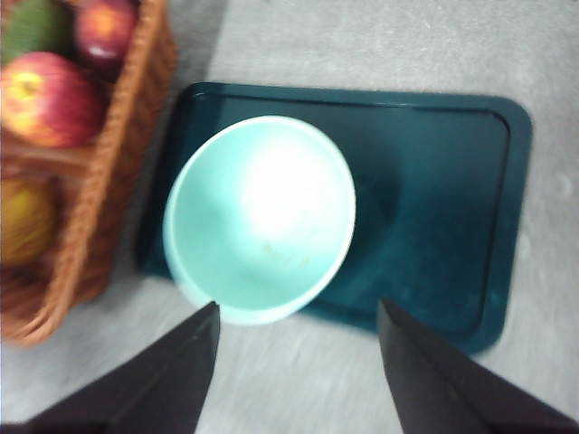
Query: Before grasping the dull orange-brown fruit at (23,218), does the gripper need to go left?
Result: yes
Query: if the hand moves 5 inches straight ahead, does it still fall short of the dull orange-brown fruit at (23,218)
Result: yes
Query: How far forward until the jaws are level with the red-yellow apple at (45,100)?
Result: 20.4 centimeters
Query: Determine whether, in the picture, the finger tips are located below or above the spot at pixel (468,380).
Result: above
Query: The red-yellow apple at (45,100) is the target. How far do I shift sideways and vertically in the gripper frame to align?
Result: 18.3 centimeters to the left, 4.2 centimeters up
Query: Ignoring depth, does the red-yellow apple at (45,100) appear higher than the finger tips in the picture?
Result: yes
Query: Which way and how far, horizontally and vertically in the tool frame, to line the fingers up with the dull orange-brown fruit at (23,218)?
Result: 20.8 centimeters to the left, 4.2 centimeters down
